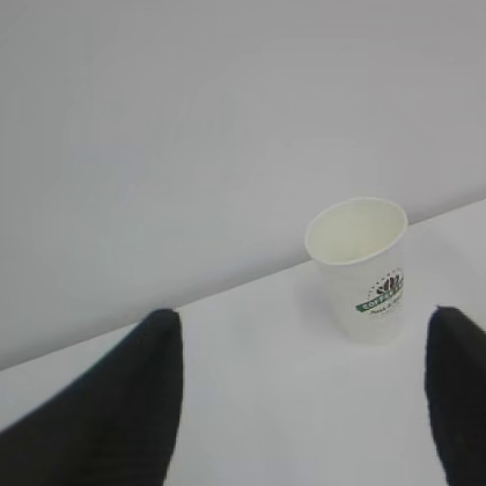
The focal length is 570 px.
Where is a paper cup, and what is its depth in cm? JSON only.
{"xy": [353, 240], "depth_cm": 52.8}
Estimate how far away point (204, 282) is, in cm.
64.2
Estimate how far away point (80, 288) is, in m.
0.60
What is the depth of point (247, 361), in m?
0.54
